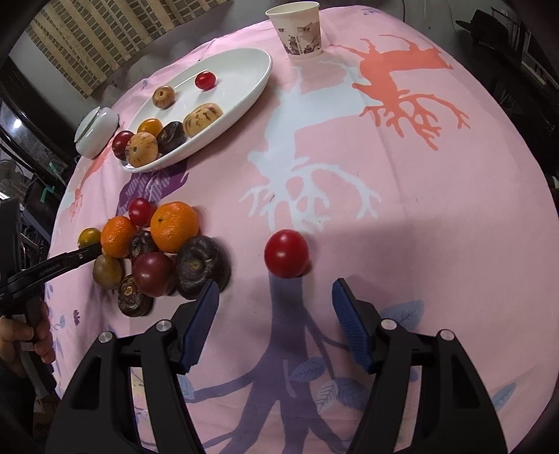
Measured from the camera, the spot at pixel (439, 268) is 4.3 in away.
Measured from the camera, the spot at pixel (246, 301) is 5.8 in away.
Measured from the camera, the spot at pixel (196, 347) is 3.0 in away.
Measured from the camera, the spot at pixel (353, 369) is 4.3 in away.
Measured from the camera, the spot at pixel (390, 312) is 4.5 in away.
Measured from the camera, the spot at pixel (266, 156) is 7.3 in away.
